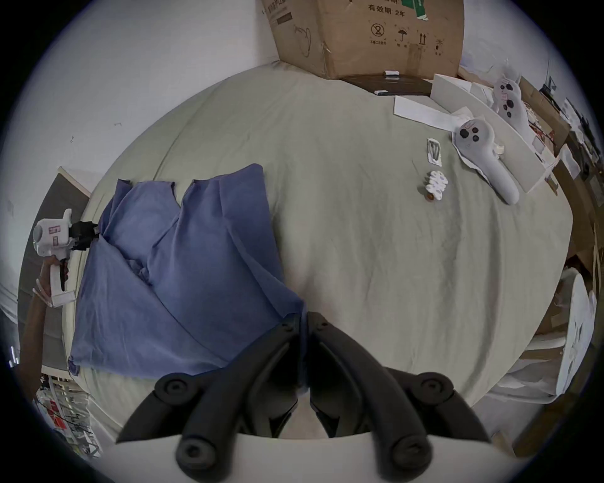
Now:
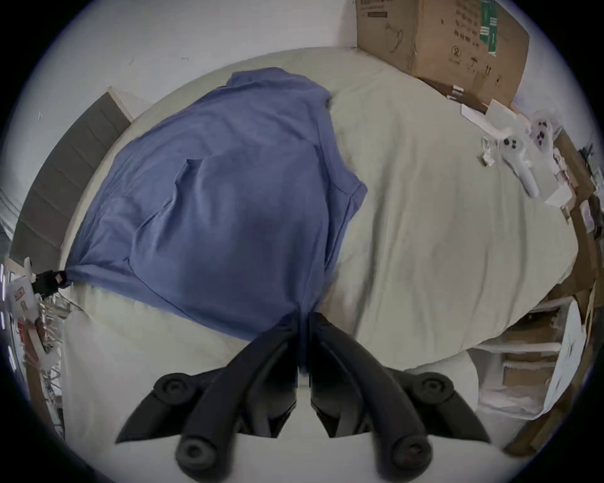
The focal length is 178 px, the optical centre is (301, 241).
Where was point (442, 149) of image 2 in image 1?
[351, 210]
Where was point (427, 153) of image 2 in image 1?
[321, 235]
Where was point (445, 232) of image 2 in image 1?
hidden
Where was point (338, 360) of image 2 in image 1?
on the gripper
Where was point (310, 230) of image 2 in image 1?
hidden
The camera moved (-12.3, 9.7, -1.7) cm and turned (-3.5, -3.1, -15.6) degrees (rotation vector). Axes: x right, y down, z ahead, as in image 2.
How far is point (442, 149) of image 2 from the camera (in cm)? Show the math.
In image 1: (351, 210)
Lens distortion: too large to triangulate
Estimated depth ≈ 16.3 cm
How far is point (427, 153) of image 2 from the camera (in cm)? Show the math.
In image 1: (321, 235)
Lens distortion: too large to triangulate
Estimated depth ≈ 16.1 cm
